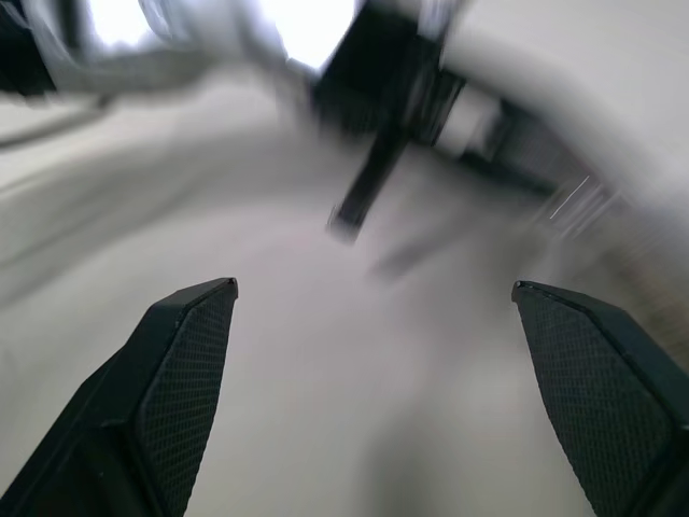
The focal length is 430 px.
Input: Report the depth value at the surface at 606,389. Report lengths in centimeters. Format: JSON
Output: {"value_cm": 6.8}
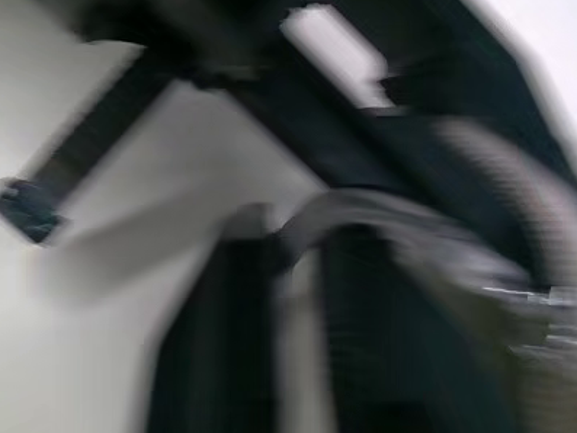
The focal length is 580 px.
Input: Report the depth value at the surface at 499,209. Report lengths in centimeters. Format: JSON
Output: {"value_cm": 8.2}
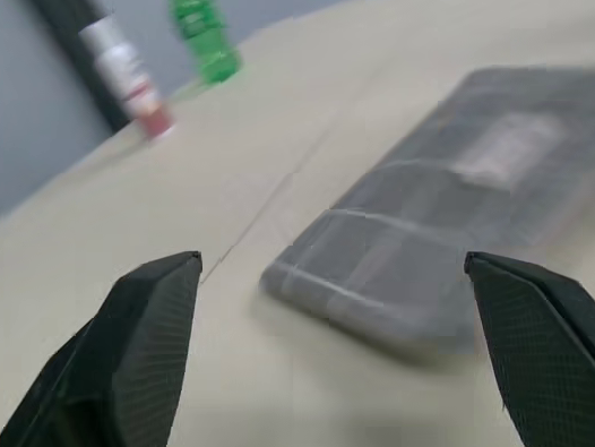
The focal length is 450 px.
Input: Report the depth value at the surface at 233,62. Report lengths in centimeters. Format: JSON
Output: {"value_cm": 64.8}
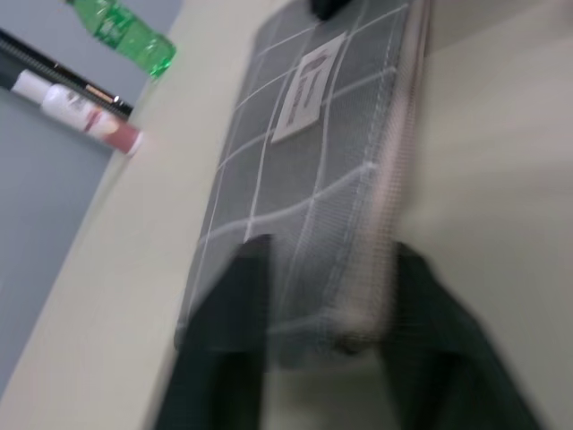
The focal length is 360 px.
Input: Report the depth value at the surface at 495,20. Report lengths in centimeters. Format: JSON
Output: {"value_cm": 12.1}
